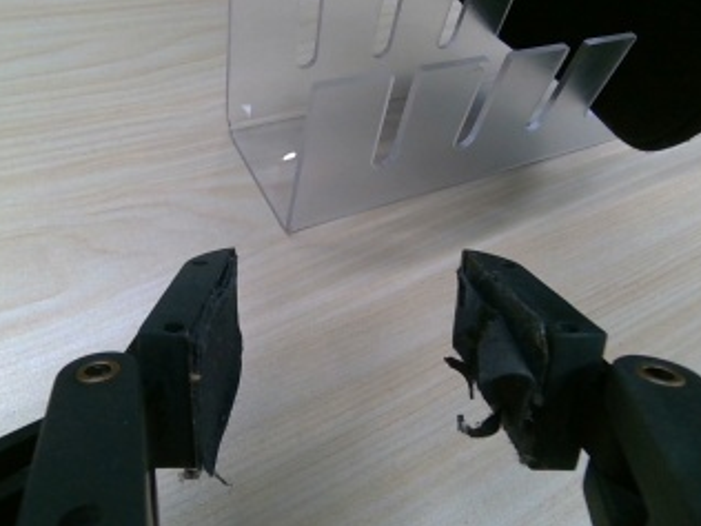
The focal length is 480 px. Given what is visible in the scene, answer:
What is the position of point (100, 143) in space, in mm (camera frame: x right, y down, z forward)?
(-108, -52, 199)

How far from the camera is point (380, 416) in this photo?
0.157 m

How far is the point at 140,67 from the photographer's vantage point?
234mm

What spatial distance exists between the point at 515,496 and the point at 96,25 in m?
0.288

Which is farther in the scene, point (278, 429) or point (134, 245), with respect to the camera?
point (134, 245)

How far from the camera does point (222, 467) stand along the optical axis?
13.7 centimetres

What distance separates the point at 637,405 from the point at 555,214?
0.183 meters

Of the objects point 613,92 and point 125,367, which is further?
point 613,92

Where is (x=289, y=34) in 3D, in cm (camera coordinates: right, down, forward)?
(-2.5, -9.1, 19.0)

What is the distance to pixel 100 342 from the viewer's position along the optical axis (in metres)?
0.149

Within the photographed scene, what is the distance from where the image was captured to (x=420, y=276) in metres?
0.194

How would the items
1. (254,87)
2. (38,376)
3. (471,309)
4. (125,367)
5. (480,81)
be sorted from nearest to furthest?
(125,367), (471,309), (38,376), (480,81), (254,87)

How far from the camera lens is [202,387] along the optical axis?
0.245ft

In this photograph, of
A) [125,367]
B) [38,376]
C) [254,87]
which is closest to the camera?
[125,367]

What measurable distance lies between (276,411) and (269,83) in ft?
0.448

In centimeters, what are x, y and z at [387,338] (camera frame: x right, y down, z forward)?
(1.3, 2.7, 17.4)

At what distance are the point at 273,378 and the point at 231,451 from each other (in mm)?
26

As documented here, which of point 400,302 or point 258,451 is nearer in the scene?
point 258,451

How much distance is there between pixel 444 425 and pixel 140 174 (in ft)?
0.498

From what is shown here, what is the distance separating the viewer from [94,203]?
0.180 metres

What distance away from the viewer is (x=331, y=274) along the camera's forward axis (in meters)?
0.185

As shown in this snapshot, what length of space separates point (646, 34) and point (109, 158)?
0.720ft

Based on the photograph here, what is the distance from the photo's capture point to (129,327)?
15.4 centimetres
